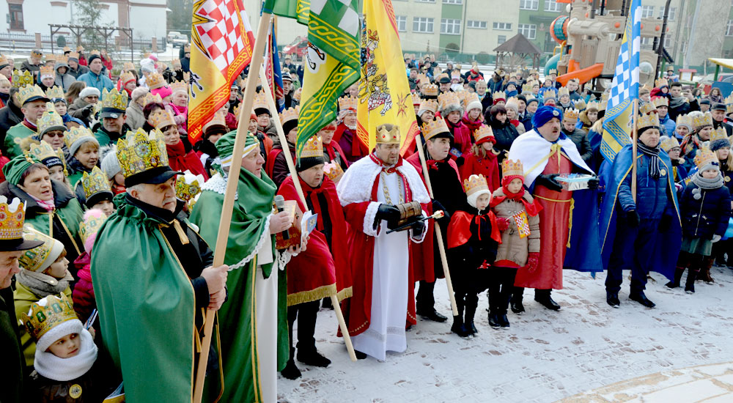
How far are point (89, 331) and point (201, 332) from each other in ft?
1.92

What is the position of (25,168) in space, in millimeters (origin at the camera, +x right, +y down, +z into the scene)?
(-2568, -245, 4242)

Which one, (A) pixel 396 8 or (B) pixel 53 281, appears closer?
(B) pixel 53 281

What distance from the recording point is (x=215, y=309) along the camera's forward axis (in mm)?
3053

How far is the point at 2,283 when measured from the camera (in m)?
2.72

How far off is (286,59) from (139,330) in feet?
75.9

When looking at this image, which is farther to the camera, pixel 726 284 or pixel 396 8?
pixel 396 8

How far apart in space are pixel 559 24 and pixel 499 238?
62.7 ft

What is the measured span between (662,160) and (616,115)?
765 mm

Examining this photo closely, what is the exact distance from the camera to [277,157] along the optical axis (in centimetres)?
598

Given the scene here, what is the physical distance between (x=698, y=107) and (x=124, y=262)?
16.1 meters

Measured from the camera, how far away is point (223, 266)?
2996 mm

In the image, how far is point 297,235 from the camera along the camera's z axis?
4070 mm

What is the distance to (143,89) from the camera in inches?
319

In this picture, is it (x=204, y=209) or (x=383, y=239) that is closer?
(x=204, y=209)

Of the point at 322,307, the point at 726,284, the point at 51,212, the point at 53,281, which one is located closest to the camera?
the point at 53,281

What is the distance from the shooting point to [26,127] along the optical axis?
686cm

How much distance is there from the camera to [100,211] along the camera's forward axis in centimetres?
419

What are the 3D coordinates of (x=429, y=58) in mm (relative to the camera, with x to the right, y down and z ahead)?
(2969, -6709, 26391)

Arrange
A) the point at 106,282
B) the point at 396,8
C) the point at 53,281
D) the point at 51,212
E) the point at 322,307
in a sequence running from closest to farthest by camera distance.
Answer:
the point at 106,282
the point at 53,281
the point at 51,212
the point at 322,307
the point at 396,8

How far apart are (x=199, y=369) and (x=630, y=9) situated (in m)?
6.60

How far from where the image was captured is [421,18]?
5500 centimetres

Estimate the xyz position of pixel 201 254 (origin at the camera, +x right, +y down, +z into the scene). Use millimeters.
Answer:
(-960, 310, 3287)
